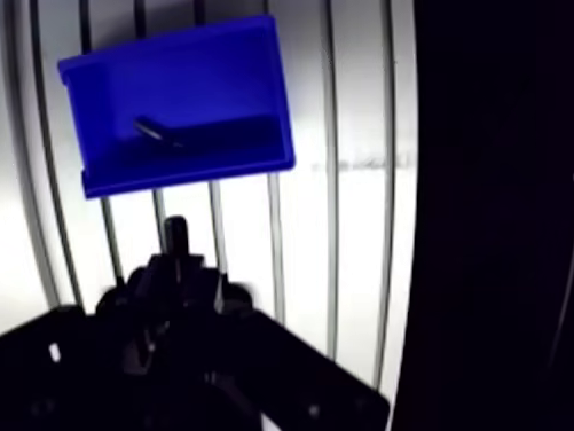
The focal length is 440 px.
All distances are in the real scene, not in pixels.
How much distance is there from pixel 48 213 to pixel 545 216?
1.57 meters

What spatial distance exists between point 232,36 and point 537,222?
147.2 centimetres

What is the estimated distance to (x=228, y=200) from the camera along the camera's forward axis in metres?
0.37

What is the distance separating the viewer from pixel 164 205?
0.37m

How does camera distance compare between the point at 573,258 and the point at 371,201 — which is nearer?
the point at 371,201

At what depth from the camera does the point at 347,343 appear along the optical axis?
1.383 feet

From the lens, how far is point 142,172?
30.7 cm

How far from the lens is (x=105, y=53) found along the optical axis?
0.26 metres

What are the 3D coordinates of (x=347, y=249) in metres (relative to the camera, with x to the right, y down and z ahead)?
(0.054, 0.030, 0.389)

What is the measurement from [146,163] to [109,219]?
0.09m

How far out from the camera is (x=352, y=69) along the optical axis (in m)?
0.34

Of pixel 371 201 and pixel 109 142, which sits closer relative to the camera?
pixel 109 142

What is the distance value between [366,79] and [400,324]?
0.24 meters

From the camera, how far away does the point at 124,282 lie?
0.40 m

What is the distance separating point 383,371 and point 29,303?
37.6cm

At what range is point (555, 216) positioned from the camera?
4.642 ft

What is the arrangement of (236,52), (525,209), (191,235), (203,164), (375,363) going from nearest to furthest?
1. (203,164)
2. (236,52)
3. (191,235)
4. (375,363)
5. (525,209)

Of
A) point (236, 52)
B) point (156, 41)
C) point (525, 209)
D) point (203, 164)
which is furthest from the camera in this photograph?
point (525, 209)

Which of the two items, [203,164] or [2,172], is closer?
[203,164]

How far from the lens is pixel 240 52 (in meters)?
0.33

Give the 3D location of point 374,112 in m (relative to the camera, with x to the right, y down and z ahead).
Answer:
(0.072, -0.085, 0.352)

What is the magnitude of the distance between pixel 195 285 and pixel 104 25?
0.28 meters

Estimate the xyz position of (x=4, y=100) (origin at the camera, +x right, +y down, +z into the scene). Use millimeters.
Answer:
(-250, -105, 322)
